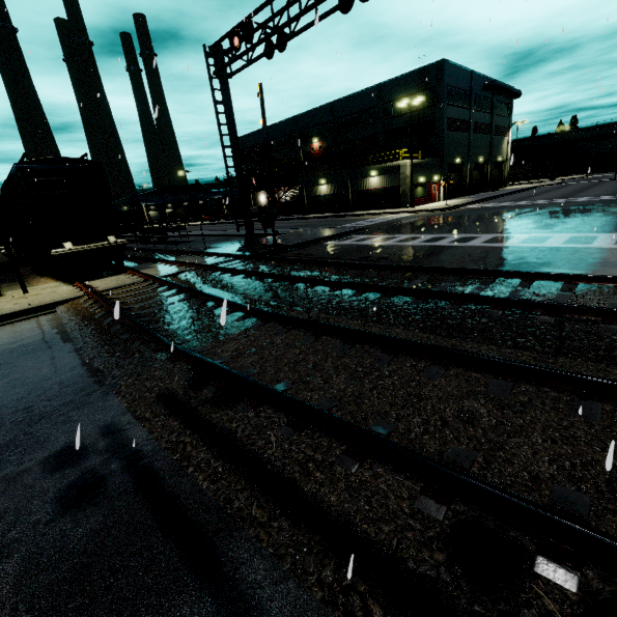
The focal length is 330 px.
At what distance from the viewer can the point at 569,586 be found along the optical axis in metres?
1.97

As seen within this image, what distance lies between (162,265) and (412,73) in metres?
39.6

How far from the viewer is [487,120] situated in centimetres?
4763

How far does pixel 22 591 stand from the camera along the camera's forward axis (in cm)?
258

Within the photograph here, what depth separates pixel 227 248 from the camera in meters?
20.4

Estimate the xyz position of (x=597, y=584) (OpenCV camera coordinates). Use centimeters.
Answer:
(176, 168, 197)

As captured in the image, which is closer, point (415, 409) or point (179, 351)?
point (415, 409)

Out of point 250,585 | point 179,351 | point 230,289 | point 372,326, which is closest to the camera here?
point 250,585

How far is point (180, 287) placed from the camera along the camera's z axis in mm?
10960

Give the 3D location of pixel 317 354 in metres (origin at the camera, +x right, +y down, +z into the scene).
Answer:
(0.16, 0.77, 5.57)

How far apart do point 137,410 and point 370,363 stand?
3.48 m

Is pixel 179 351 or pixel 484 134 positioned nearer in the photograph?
pixel 179 351

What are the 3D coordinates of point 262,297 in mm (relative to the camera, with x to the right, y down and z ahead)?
(-1318, -317, 9618)

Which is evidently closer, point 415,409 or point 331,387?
point 415,409

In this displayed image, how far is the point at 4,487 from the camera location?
368cm

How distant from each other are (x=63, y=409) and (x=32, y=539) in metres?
2.53

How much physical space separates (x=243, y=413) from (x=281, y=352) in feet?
5.83

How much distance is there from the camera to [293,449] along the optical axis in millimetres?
3455

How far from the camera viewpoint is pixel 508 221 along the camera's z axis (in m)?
19.0

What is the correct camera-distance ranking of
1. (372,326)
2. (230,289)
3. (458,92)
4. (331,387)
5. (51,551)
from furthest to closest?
(458,92), (230,289), (372,326), (331,387), (51,551)

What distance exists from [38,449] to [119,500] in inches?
71.5

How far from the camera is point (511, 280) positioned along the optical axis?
25.9 ft

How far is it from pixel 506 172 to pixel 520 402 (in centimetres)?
6508
